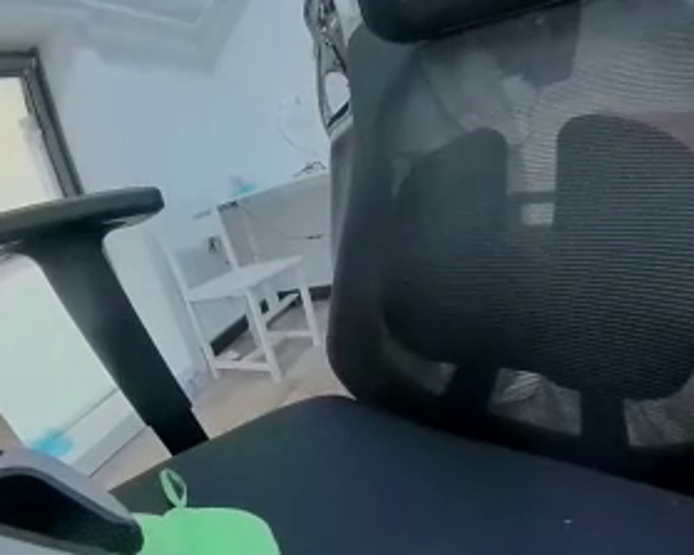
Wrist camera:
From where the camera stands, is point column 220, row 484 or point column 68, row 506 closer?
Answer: Point column 68, row 506
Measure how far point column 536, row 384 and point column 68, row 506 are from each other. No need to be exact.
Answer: Roughly 0.41 m
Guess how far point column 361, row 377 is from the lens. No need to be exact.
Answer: Roughly 0.49 m
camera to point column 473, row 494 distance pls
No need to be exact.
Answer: Roughly 0.26 m
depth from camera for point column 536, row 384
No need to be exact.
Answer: Roughly 0.35 m
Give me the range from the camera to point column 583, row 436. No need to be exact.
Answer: Roughly 0.32 m
